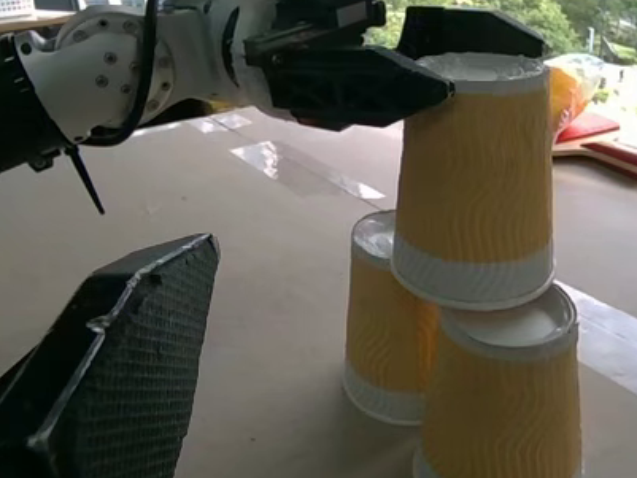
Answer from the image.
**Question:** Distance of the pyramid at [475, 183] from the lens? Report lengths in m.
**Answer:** 0.216

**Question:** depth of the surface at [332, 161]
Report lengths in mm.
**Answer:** 610

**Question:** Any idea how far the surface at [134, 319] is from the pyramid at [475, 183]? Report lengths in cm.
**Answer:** 16.2

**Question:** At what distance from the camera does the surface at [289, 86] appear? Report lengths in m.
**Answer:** 0.238

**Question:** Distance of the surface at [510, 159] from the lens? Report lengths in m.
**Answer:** 0.213

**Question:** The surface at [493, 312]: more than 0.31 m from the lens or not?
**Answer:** No

